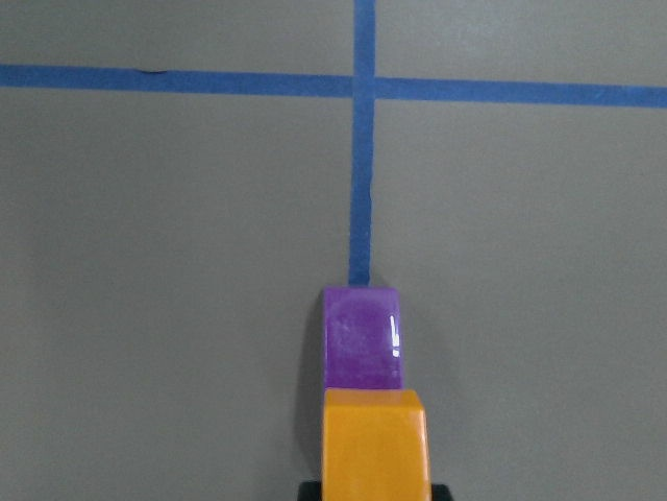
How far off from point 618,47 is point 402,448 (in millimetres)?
205

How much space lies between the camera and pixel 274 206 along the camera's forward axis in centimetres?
21.8

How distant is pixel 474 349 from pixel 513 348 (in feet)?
0.06

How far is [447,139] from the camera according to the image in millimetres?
221

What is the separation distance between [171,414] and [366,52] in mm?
186

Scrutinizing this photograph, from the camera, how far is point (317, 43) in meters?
0.22

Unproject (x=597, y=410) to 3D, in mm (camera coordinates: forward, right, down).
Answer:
(223, 122, 75)

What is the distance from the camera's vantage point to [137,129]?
21.6cm

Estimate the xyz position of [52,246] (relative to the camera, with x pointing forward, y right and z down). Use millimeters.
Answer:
(214, -126, -1)

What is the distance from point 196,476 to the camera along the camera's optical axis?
0.22m

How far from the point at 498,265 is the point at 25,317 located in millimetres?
214

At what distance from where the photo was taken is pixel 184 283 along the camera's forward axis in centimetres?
21.6

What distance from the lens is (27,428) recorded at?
0.700ft

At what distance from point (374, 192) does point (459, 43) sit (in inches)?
3.10

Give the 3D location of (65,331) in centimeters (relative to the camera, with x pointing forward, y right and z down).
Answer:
(21.4, -12.0, 3.7)

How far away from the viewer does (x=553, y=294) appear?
8.75 inches

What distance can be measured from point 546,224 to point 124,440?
21.5 cm

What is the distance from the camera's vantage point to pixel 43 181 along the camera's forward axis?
0.21m
